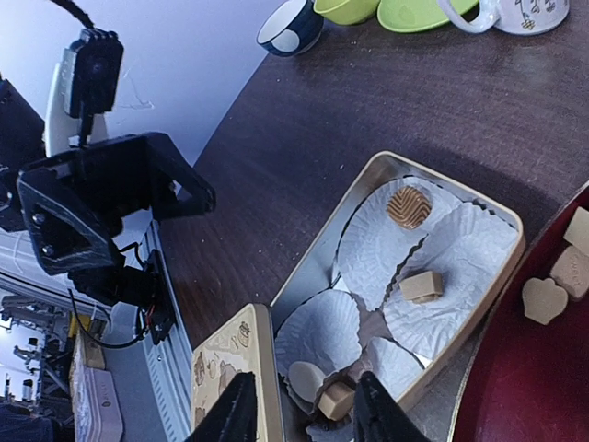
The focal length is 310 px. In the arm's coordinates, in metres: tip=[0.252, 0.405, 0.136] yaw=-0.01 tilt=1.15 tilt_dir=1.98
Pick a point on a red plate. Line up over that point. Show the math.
Red plate: at (526, 387)
Spot straight below the gripper: (416, 382)
Gap right in the image ≈ 0.057 m
Gap up in the image ≈ -0.016 m
Image right, in the arm's axes = (cos(yaw), sin(yaw)) = (cos(-0.01), sin(-0.01)) = (1.000, -0.010)
Image up, in the arm's axes = (-sin(yaw), cos(yaw)) = (0.010, 1.000)
Move = gap right * image right + gap up * image up = 0.057 * (1.000, -0.010) + (-0.016) * (0.010, 1.000) = (0.057, -0.017) m
Target = tip + move = (0.252, 0.405) + (0.057, -0.017) = (0.309, 0.388) m
Distance to move = sqrt(0.057^2 + (-0.017)^2) = 0.059 m
Lined up before moving (within 0.02 m)? 0.059 >= 0.02, so no
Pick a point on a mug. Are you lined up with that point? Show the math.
Mug: at (522, 17)
Spot straight below the gripper: (416, 382)
Gap right in the image ≈ 0.168 m
Gap up in the image ≈ 0.227 m
Image right, in the arm's axes = (cos(yaw), sin(yaw)) = (cos(-0.01), sin(-0.01)) = (1.000, -0.010)
Image up, in the arm's axes = (-sin(yaw), cos(yaw)) = (0.010, 1.000)
Move = gap right * image right + gap up * image up = 0.168 * (1.000, -0.010) + 0.227 * (0.010, 1.000) = (0.170, 0.225) m
Target = tip + move = (0.252, 0.405) + (0.170, 0.225) = (0.422, 0.630) m
Distance to move = sqrt(0.170^2 + 0.225^2) = 0.282 m
Lined up (within 0.02 m)? 0.282 >= 0.02, so no
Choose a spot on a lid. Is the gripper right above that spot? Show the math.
Lid: at (240, 347)
Spot straight below the gripper: (416, 382)
Gap right in the image ≈ -0.125 m
Gap up in the image ≈ 0.035 m
Image right, in the arm's axes = (cos(yaw), sin(yaw)) = (cos(-0.01), sin(-0.01)) = (1.000, -0.010)
Image up, in the arm's axes = (-sin(yaw), cos(yaw)) = (0.010, 1.000)
Move = gap right * image right + gap up * image up = -0.125 * (1.000, -0.010) + 0.035 * (0.010, 1.000) = (-0.125, 0.036) m
Target = tip + move = (0.252, 0.405) + (-0.125, 0.036) = (0.127, 0.441) m
Distance to move = sqrt((-0.125)^2 + 0.036^2) = 0.130 m
Lined up (within 0.02 m)? 0.130 >= 0.02, so no
